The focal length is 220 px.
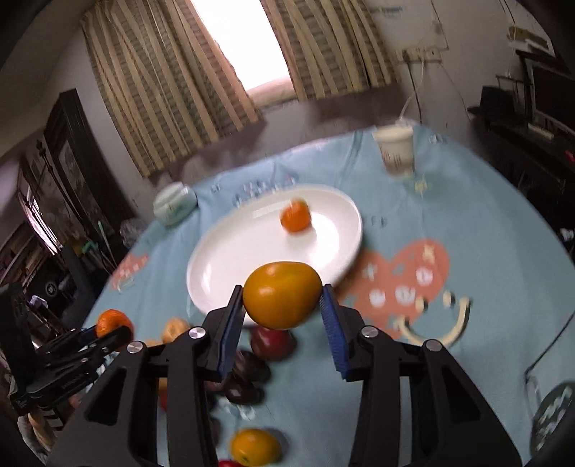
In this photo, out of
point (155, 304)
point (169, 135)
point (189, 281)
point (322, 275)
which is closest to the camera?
point (322, 275)

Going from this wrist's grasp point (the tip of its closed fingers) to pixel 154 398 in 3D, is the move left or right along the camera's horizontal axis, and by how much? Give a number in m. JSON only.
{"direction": "left", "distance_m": 0.045}

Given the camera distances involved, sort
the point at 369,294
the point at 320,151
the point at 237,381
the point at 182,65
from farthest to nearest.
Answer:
1. the point at 182,65
2. the point at 320,151
3. the point at 369,294
4. the point at 237,381

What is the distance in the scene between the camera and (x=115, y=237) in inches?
53.71

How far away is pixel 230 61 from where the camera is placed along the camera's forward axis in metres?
0.815

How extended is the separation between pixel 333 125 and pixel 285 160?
0.581m

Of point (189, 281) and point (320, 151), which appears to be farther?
point (320, 151)

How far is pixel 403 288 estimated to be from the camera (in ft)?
0.650

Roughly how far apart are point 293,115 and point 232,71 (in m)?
0.377

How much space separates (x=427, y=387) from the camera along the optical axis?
0.045 m

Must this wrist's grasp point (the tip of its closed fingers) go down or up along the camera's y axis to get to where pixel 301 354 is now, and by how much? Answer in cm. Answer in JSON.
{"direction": "down", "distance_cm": 7.8}

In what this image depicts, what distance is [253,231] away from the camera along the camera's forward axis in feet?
1.230

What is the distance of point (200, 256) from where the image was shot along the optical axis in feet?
1.107

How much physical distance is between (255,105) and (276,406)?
1.130 meters

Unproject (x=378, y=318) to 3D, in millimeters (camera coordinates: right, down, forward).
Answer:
(90, 80, 188)

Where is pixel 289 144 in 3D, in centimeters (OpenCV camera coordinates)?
(2.7, -46.1, 107.4)

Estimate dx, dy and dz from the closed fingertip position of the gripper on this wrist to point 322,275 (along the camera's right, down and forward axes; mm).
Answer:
(42, 10, 117)

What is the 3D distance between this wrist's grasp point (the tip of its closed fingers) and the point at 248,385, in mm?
106

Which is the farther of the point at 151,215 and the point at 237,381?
the point at 151,215

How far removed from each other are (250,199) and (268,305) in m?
0.413

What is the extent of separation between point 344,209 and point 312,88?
77.7 cm

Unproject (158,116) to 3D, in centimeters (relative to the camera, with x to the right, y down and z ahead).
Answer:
(-72.3, -67.5, 98.5)

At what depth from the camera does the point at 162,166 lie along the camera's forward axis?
3.620ft

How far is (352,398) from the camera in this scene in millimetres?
139

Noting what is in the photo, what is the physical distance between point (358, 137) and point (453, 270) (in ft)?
1.477

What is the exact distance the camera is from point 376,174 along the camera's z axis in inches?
14.95

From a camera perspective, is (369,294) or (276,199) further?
(276,199)
